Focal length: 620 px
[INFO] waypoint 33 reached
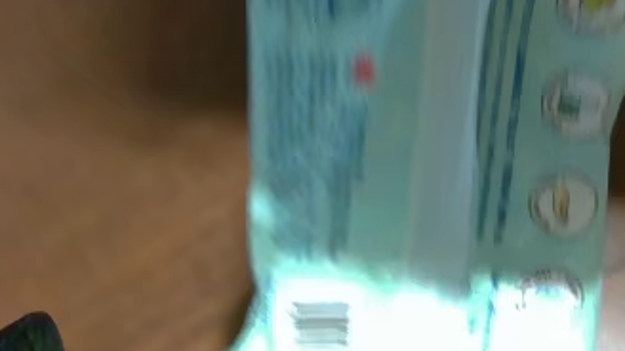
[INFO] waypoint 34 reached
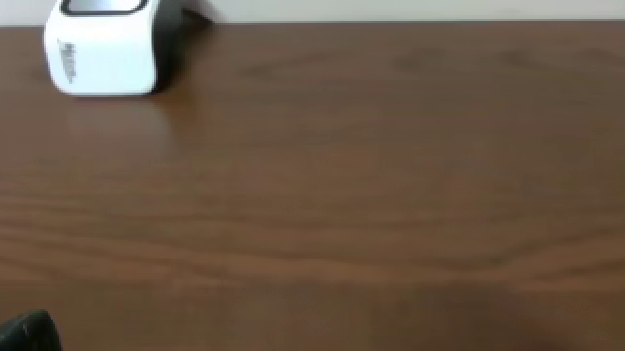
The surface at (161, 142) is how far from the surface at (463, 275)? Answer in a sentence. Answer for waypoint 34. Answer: The surface at (161, 142) lies at a distance from the surface at (463, 275) of about 23.9 cm.
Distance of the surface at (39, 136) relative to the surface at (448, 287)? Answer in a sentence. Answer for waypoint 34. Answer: Measured in 3D, the distance from the surface at (448, 287) to the surface at (39, 136) is 32.3 cm.
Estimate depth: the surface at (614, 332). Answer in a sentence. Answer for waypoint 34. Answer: The surface at (614, 332) appears at a camera distance of 29.0 cm.
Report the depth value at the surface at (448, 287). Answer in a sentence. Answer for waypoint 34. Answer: The scene depth at the surface at (448, 287) is 32.3 cm.
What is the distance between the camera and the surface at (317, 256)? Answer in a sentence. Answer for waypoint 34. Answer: Seen from the camera, the surface at (317, 256) lies at a depth of 35.0 cm.
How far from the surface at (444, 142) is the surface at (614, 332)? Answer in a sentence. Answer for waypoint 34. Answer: A string stretched from the surface at (614, 332) to the surface at (444, 142) would measure 17.6 cm.
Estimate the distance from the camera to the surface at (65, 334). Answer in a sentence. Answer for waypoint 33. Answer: The photo places the surface at (65, 334) at a depth of 17.3 cm.
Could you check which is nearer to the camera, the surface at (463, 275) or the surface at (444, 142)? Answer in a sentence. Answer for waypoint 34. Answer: Between the surface at (463, 275) and the surface at (444, 142), the one that comes first in depth is the surface at (463, 275).
